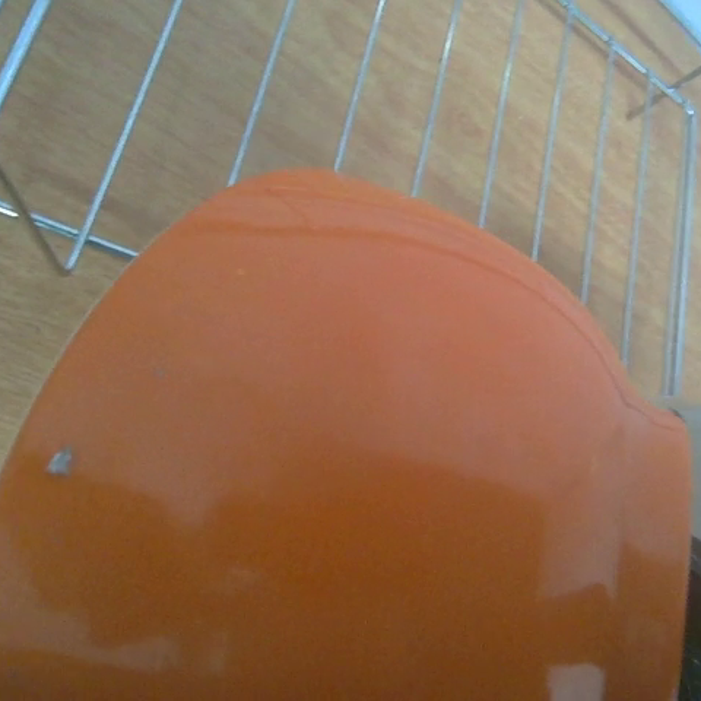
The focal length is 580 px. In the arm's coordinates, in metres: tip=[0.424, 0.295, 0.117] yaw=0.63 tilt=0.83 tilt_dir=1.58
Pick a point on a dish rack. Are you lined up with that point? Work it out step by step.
Dish rack: at (85, 237)
Spot straight below the gripper: (404, 549)
Offset right in the picture ≈ -0.048 m
Offset up in the picture ≈ 0.078 m
Picture right, in the arm's axes = (cos(yaw), sin(yaw)) = (cos(0.63), sin(0.63)) = (0.808, 0.589)
Picture up, in the arm's axes = (-sin(yaw), cos(yaw)) = (-0.589, 0.808)
Move = offset right * picture right + offset up * picture up = -0.048 * (0.808, 0.589) + 0.078 * (-0.589, 0.808) = (-0.085, 0.035) m
Target = tip + move = (0.424, 0.295) + (-0.085, 0.035) = (0.339, 0.330) m
Distance to move = sqrt((-0.085)^2 + 0.035^2) = 0.092 m
Lined up (within 0.02 m)? 0.092 >= 0.02, so no
